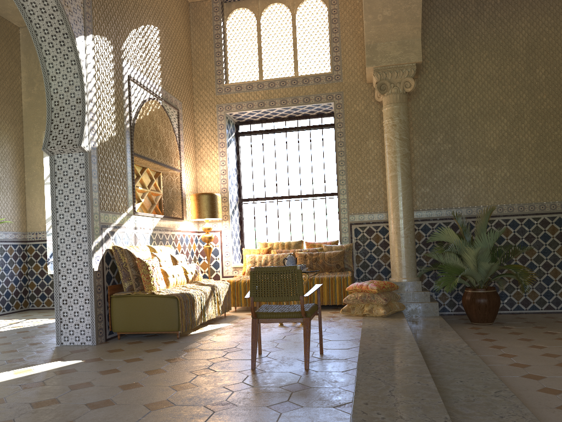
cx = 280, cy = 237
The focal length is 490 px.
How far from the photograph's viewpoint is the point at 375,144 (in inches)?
468

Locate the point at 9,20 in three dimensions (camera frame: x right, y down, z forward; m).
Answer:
(-7.44, -5.96, 13.29)

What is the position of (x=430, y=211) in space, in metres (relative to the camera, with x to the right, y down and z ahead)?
(3.57, -0.63, 11.64)

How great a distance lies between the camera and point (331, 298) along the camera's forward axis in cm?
1072

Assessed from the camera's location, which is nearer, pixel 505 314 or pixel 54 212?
pixel 54 212

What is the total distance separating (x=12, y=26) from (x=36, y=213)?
17.2 ft

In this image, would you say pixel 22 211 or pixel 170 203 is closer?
pixel 170 203

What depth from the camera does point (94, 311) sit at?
7744mm

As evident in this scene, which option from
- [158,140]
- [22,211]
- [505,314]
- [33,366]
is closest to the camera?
[33,366]

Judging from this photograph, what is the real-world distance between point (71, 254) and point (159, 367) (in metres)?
2.91

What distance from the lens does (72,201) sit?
7.85 m

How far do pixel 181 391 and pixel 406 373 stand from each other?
2.41m

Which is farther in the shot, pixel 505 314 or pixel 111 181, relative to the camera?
pixel 505 314

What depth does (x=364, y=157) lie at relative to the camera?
11.9m

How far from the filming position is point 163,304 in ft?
26.1

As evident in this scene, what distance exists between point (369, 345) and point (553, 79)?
840 centimetres

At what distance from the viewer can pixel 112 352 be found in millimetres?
7142

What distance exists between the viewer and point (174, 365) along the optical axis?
6161mm

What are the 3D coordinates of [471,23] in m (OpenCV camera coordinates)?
(4.52, -5.07, 11.51)

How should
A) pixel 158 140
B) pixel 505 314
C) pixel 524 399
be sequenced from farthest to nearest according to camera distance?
pixel 505 314 > pixel 158 140 > pixel 524 399

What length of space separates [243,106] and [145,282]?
20.2 feet

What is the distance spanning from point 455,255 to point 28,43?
12.7m

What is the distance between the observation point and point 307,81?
12221 mm
